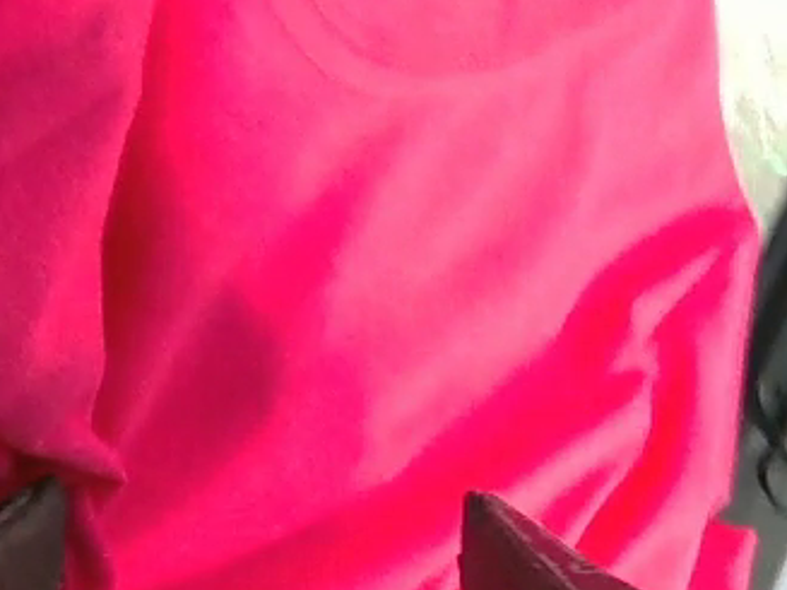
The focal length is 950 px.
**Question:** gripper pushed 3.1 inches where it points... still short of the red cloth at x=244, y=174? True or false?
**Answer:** false

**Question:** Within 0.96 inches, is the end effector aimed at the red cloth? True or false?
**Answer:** false

